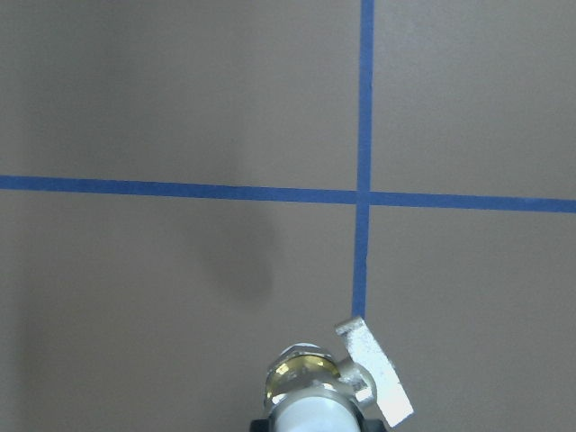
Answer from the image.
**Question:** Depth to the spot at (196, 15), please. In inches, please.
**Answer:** Approximately 12.1 inches.

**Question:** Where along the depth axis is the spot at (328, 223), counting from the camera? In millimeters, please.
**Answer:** Approximately 309 millimeters.

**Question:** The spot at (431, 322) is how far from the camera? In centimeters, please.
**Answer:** Approximately 31.0 centimeters.

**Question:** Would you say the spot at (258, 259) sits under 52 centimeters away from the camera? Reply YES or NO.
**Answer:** YES.

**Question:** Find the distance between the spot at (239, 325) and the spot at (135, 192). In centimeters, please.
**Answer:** Approximately 12.4 centimeters.

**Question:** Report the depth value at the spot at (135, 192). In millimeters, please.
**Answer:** Approximately 306 millimeters.

